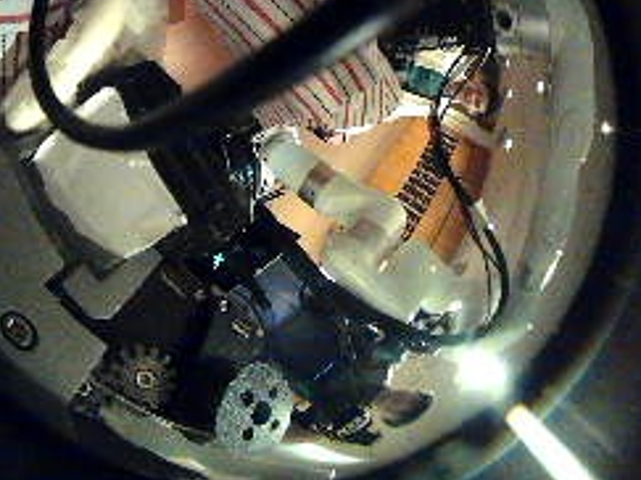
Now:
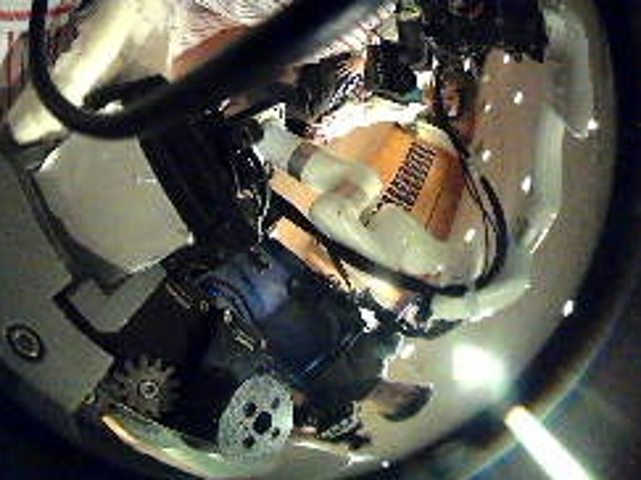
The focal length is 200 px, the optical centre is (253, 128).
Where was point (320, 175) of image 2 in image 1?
[335, 208]
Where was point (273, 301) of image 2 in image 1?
[285, 311]
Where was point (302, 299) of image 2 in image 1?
[313, 309]
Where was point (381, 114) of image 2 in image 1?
[404, 109]
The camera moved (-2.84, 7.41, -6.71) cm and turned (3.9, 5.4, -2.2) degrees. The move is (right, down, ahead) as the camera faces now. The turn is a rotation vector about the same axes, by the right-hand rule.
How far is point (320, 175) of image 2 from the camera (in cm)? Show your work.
In image 1: (335, 208)
Lens distortion: too large to triangulate
Depth: about 39.6 cm
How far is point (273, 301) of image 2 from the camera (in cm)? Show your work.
In image 1: (285, 311)
Lens distortion: too large to triangulate
Depth: about 57.7 cm
